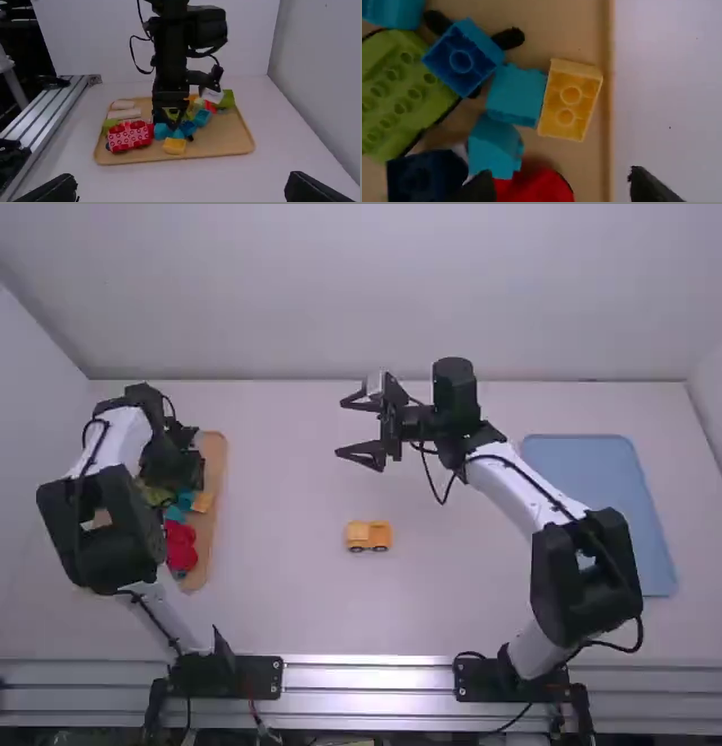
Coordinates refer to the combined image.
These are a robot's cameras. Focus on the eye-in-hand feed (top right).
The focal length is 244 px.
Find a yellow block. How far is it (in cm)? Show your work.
Location: (569, 100)
Edges: (563, 137), (578, 62)
Size in pixels = sqrt((578 - 563)^2 + (137 - 62)^2) = 76 px
True size ≈ 5.0 cm
Depth = focal length * true size / size in pixels = 244 * 5.0 / 76 = 16.1 cm
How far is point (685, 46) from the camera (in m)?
0.163
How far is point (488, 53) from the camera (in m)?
0.138
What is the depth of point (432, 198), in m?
0.150
